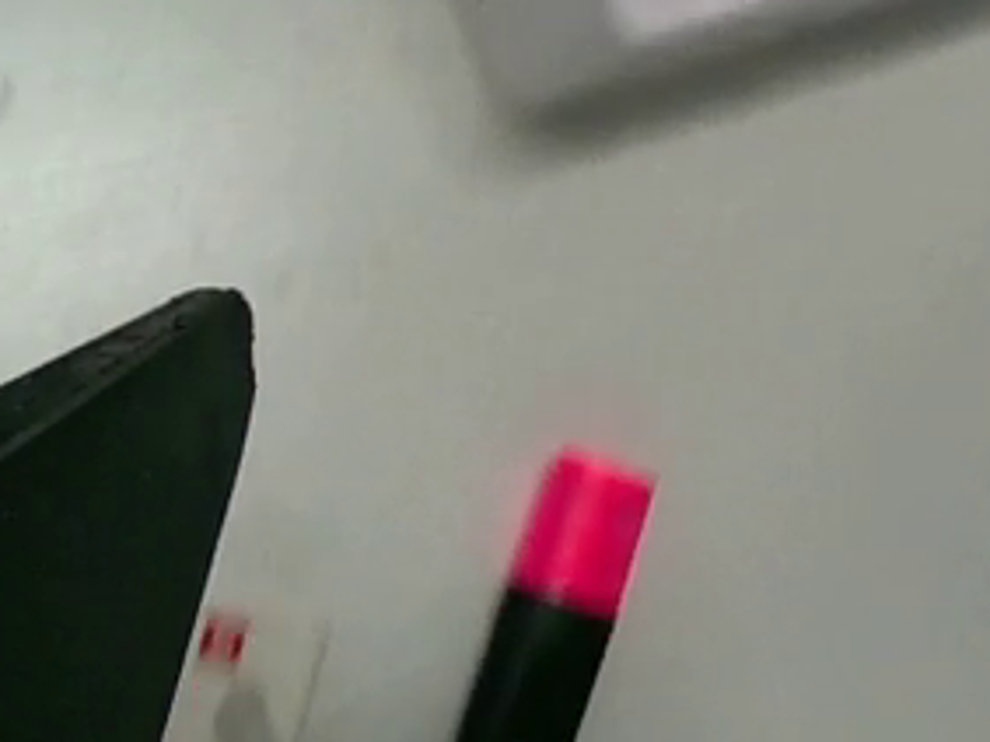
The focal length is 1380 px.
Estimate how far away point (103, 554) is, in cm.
11.3
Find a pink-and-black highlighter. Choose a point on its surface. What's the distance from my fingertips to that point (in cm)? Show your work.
Where the fingertips would meet: pixel (627, 325), depth ≈ 14.9 cm
Pink-and-black highlighter: pixel (557, 603), depth ≈ 31.2 cm
Forward = object depth − fingertip depth = 31.2 − 14.9 = 16.3 cm
Right of the fingertips ≈ -2.2 cm
Down from the fingertips ≈ 8.2 cm
Distance = √(forward² + right² + down²) = √(16.3² + (-2.2)² + 8.2²) = 18.4 cm
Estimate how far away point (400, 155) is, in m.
0.335
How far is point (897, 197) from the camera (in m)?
0.404
